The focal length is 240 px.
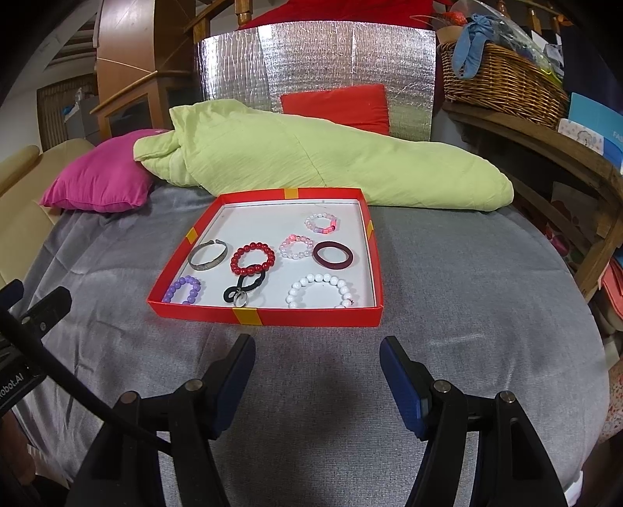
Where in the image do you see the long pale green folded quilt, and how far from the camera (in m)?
[312, 164], 0.408 m

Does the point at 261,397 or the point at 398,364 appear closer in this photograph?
the point at 398,364

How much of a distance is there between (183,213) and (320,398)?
48.4 cm

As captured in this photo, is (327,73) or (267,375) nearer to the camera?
(267,375)

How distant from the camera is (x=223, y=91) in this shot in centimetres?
74.8

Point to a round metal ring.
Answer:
[241,301]

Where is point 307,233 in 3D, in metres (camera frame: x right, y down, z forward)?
(-0.012, -0.061, 0.347)

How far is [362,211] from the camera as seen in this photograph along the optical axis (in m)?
0.38

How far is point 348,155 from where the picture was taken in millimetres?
402

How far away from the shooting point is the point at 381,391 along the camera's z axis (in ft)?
0.59

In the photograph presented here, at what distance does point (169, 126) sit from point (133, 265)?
2.403 ft

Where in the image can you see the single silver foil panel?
(312, 62)

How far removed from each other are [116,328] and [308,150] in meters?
0.42

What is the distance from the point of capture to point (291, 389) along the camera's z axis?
0.18m

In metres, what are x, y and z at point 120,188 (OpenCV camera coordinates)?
(-0.470, -0.208, 0.407)

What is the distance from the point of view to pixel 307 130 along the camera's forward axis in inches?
15.61

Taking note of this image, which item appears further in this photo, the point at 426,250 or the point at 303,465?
the point at 426,250

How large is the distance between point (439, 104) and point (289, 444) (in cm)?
115.3

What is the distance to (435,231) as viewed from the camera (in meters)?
0.36

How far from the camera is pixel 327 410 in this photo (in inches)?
6.69
